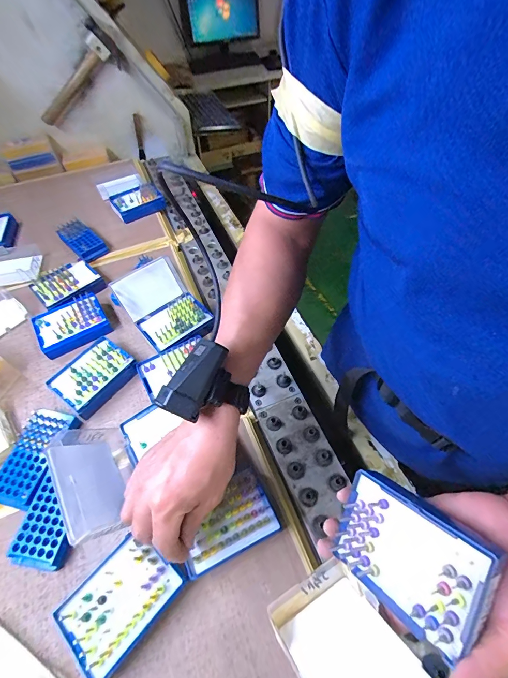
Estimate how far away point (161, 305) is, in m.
0.497
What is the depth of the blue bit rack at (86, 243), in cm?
67.2
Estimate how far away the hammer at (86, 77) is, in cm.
77.9
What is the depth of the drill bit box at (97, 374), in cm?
48.2
